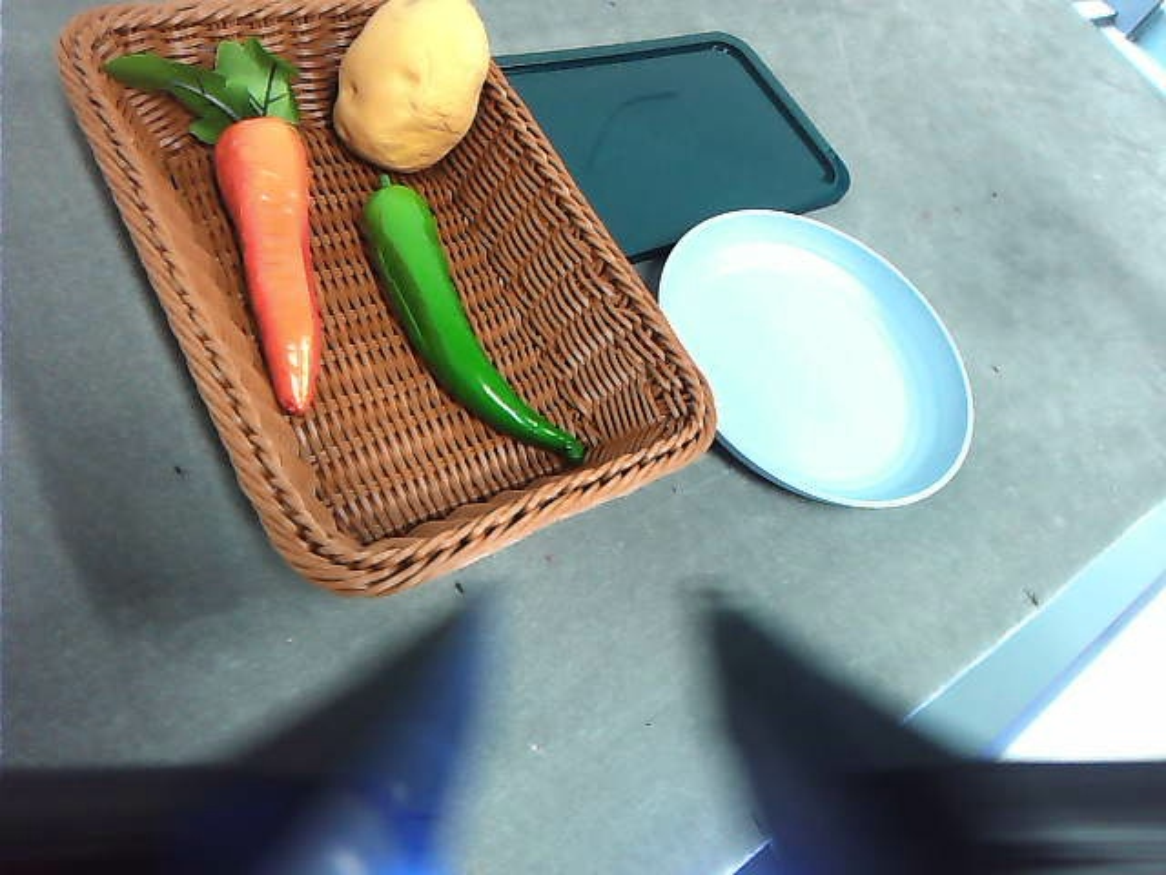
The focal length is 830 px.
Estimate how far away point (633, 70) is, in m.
0.570
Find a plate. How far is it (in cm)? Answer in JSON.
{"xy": [831, 365], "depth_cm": 49.4}
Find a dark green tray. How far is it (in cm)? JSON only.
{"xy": [678, 132], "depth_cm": 55.4}
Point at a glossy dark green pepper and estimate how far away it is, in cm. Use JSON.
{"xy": [398, 217], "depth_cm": 38.3}
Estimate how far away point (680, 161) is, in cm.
53.9
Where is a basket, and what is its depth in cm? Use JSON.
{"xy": [383, 491], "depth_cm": 35.2}
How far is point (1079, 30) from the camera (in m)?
0.864
